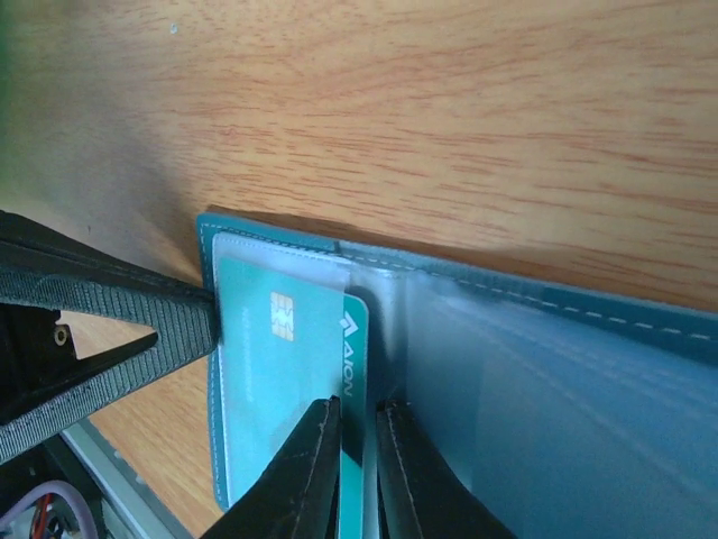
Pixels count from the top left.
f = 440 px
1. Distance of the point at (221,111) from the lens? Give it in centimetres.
The depth is 11.6cm.
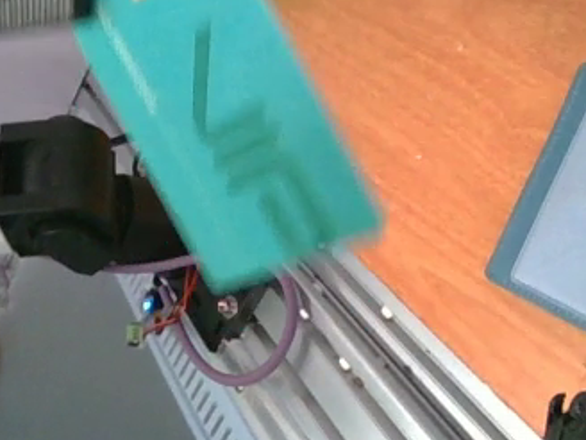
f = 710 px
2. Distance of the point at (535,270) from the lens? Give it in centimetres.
The depth is 30.8cm.
